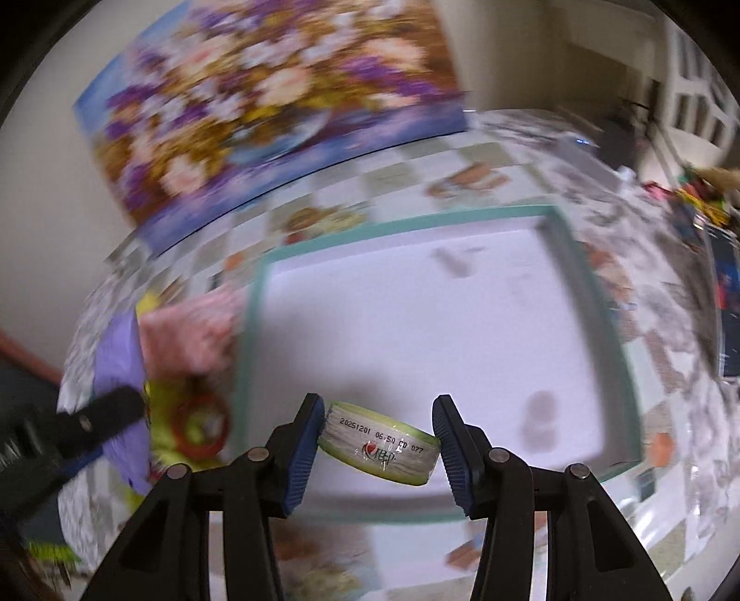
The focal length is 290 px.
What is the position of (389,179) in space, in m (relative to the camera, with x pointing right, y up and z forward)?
(0.019, 0.183, 0.322)

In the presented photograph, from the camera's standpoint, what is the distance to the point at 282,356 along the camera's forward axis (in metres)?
0.241

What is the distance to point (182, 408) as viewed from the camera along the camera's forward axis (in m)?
0.202

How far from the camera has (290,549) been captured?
0.541 feet

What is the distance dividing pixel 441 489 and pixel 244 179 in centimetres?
45.7

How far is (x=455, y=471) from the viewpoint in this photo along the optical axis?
83 mm

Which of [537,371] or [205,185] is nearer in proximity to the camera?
[537,371]

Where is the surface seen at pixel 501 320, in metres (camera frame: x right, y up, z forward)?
(0.100, 0.004, 0.210)

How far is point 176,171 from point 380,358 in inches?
16.89

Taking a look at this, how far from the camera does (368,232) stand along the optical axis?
0.254 meters

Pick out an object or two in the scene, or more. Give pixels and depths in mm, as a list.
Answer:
- small green-and-white wrapped pack (379,451): 98 mm
- tray (416,324): 225 mm

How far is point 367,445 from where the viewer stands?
0.100 metres

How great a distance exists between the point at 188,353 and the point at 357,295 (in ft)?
0.511

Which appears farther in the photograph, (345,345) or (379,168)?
(379,168)

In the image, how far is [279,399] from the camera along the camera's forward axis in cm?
22.3

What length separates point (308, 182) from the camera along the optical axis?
0.364m

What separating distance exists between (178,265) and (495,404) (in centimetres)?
46.4

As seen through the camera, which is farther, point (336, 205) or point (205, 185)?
point (205, 185)
